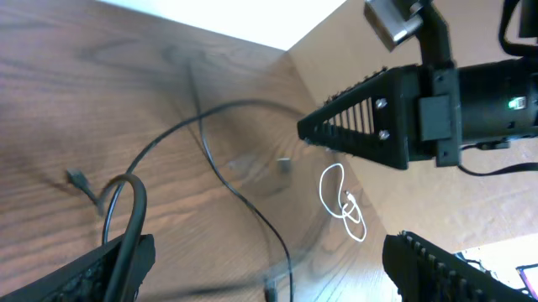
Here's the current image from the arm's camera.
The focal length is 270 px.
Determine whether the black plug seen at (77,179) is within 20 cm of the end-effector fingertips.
no
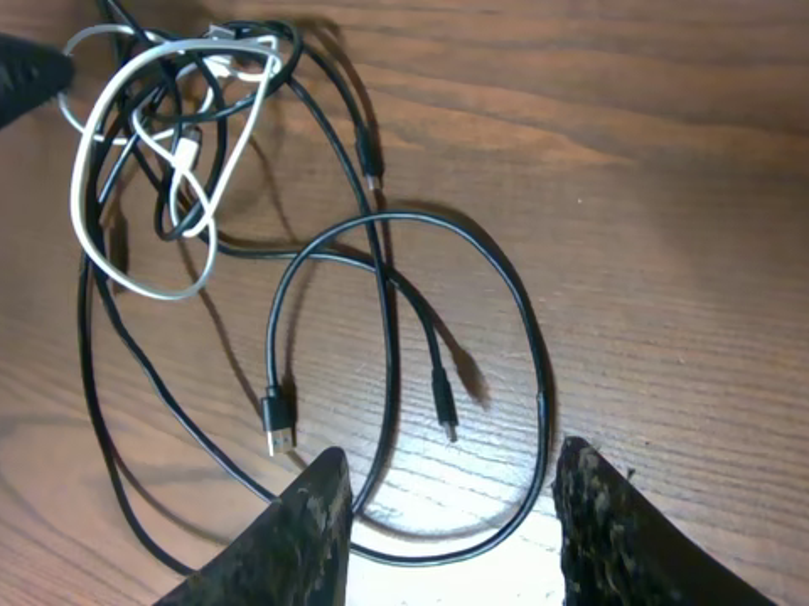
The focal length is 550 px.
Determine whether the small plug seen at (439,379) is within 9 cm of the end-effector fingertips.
no
